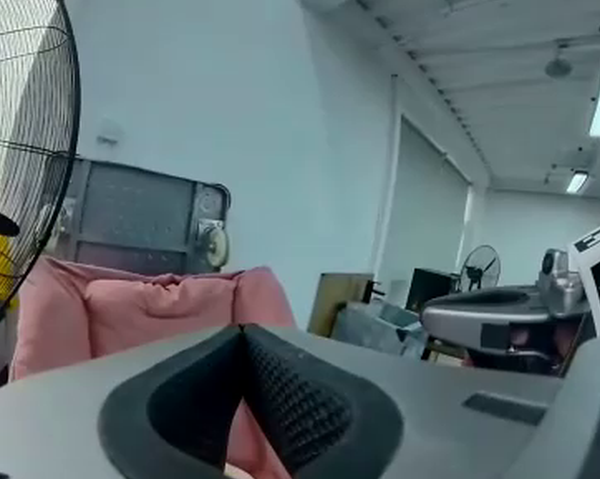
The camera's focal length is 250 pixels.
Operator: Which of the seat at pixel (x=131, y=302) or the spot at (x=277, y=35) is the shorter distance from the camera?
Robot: seat at pixel (x=131, y=302)
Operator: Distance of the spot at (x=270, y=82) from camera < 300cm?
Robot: Yes.
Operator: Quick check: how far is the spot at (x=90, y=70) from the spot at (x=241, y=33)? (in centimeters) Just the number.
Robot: 76.3
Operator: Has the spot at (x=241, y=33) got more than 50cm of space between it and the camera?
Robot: Yes.
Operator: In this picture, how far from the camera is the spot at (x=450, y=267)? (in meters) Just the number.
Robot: 4.290
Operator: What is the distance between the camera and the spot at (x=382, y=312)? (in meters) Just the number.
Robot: 1.996
